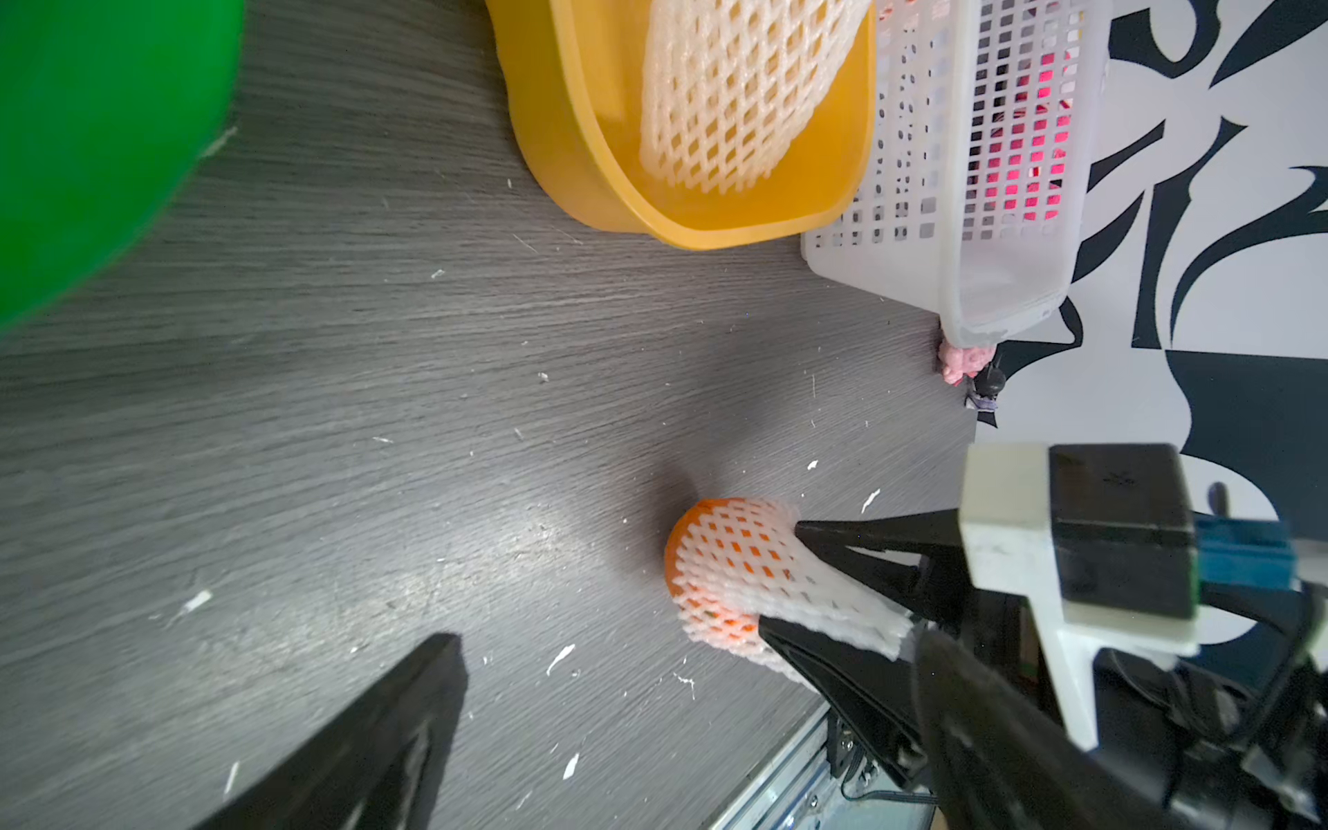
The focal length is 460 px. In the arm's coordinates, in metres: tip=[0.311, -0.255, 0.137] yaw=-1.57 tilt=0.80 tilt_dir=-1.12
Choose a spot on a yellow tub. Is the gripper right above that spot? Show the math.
Yellow tub: at (569, 44)
Where the gripper would land: (472, 504)
Error right in the image ≈ 0.008 m
Error up in the image ≈ 0.129 m
Image right, in the arm's axes = (cos(yaw), sin(yaw)) = (cos(-1.57), sin(-1.57)) = (0.001, -1.000)
Image up, in the arm's axes = (-sin(yaw), cos(yaw)) = (1.000, 0.001)
Move = error right * image right + error up * image up = 0.008 * (0.001, -1.000) + 0.129 * (1.000, 0.001) = (0.129, -0.008) m
Goal = tip + move = (0.311, -0.255) + (0.129, -0.008) = (0.440, -0.263) m
Length of the move = sqrt(0.129^2 + (-0.008)^2) = 0.129 m
Lined up (within 0.02 m)? 0.129 >= 0.02, so no
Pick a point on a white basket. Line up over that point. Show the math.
White basket: at (956, 234)
Where the gripper would land: (472, 504)
Error right in the image ≈ 0.171 m
Error up in the image ≈ 0.100 m
Image right, in the arm's axes = (cos(yaw), sin(yaw)) = (cos(-1.57), sin(-1.57)) = (0.001, -1.000)
Image up, in the arm's axes = (-sin(yaw), cos(yaw)) = (1.000, 0.001)
Move = error right * image right + error up * image up = 0.171 * (0.001, -1.000) + 0.100 * (1.000, 0.001) = (0.100, -0.171) m
Goal = tip + move = (0.311, -0.255) + (0.100, -0.171) = (0.411, -0.426) m
Length of the move = sqrt(0.100^2 + (-0.171)^2) = 0.198 m
Lined up before the move (within 0.02 m)? 0.198 >= 0.02, so no
